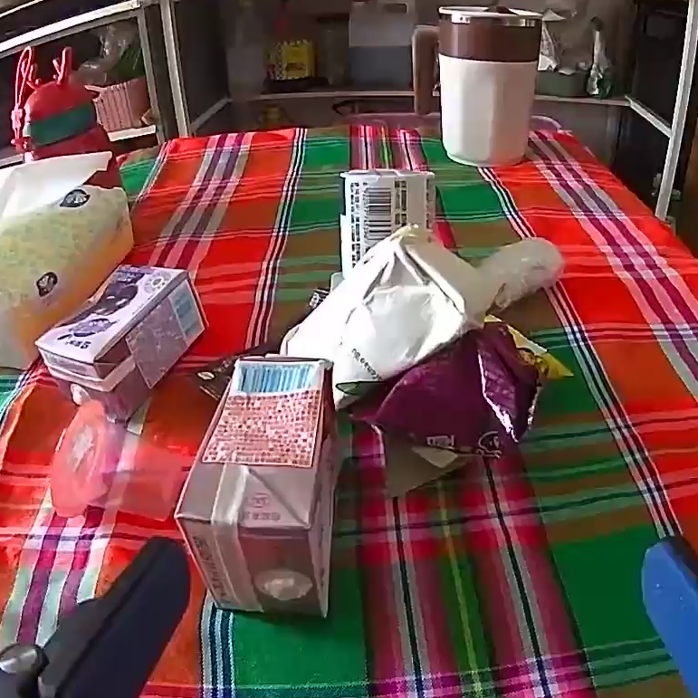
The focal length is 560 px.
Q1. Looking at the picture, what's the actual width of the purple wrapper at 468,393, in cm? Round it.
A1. 5 cm, roughly.

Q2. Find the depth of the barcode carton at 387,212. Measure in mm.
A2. The depth is 249 mm.

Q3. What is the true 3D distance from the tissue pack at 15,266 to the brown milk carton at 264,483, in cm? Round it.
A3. ~23 cm

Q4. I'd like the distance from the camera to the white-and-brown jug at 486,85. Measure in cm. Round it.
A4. It's about 40 cm away.

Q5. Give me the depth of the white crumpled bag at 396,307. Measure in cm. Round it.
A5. About 18 cm from the camera.

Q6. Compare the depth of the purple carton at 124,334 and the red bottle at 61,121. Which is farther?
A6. The red bottle is deeper.

